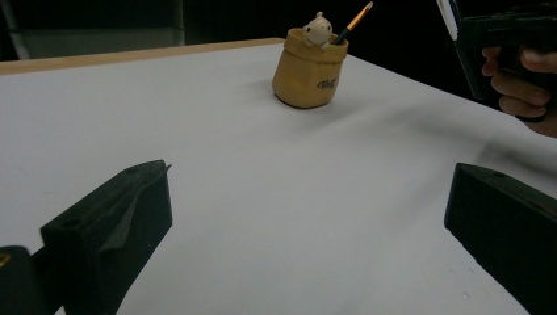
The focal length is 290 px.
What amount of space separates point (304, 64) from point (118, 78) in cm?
22.3

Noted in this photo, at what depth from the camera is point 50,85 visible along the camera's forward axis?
30.1cm

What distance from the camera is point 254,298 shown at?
15.5 centimetres

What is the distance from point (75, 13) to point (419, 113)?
163.9cm

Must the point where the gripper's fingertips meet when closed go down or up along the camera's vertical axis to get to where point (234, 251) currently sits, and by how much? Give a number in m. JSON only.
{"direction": "down", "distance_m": 0.051}

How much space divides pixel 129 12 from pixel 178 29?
10.18 inches

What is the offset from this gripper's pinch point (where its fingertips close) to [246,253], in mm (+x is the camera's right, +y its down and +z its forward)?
(-30, 52, 63)

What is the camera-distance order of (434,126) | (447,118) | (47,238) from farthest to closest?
(447,118), (434,126), (47,238)

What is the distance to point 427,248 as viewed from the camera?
205 mm

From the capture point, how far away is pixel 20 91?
0.930 feet

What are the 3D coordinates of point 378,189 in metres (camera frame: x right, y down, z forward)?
(0.088, 0.028, 0.252)

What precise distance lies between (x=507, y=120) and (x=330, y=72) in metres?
0.313

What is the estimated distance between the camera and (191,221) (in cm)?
19.0

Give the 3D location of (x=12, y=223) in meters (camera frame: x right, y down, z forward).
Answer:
(-0.156, 0.039, 0.166)

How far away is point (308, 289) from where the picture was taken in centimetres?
16.4

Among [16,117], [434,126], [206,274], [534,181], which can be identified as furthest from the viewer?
[434,126]

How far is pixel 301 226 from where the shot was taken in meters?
0.202

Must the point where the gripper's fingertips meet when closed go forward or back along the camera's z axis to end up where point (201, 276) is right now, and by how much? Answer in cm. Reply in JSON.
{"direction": "forward", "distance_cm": 4.7}

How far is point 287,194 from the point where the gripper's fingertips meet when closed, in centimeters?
11.5

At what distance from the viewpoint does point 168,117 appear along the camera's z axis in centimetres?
28.9

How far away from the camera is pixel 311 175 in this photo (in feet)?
0.825

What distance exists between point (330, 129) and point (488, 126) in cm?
25.4

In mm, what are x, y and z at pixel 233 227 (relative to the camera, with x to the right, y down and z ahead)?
(-31, 47, 191)

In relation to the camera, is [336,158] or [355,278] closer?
[355,278]

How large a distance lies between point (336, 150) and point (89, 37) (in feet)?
5.414

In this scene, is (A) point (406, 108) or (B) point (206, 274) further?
(A) point (406, 108)

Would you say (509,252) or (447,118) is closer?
(509,252)
